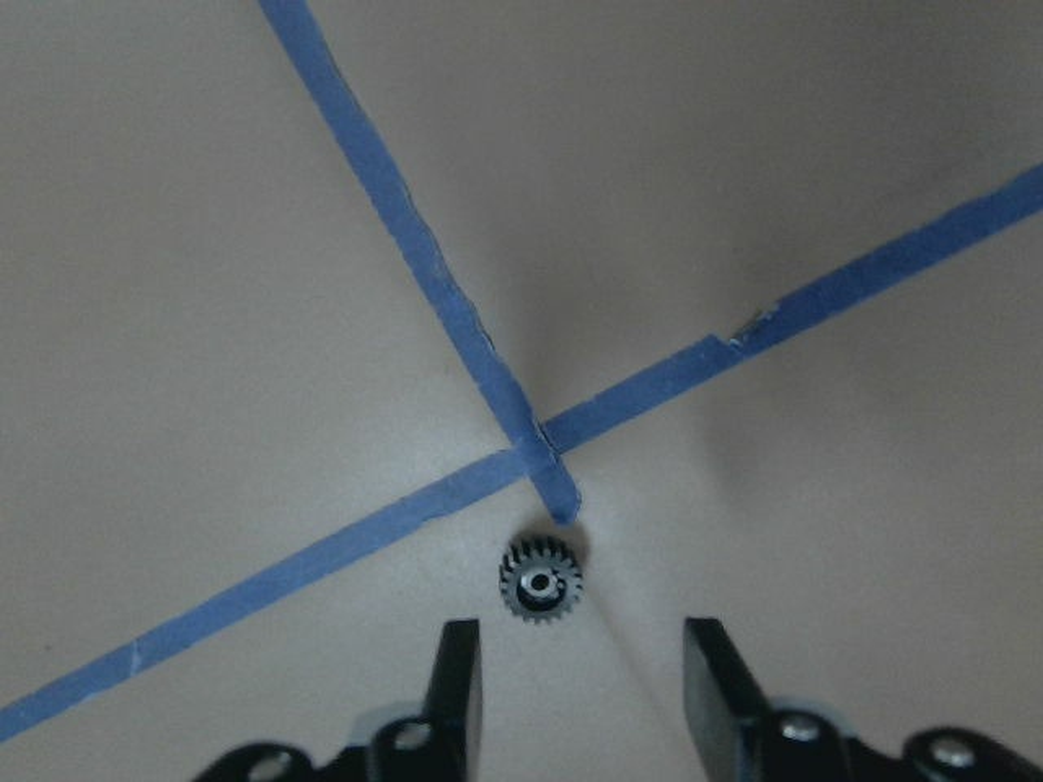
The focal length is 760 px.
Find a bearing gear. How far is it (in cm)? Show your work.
Position in the image: (541, 579)
Endpoints: (535, 538), (545, 619)
Size in the image = √((545 - 535)² + (619 - 538)²) = 82 px
Actual size ≈ 2.5 cm
Distance from the camera = focal length × actual size / size in the image = 760 × 2.5 / 82 = 23.2 cm
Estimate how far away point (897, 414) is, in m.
0.216
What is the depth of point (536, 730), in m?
0.250
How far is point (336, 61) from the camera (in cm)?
21.5
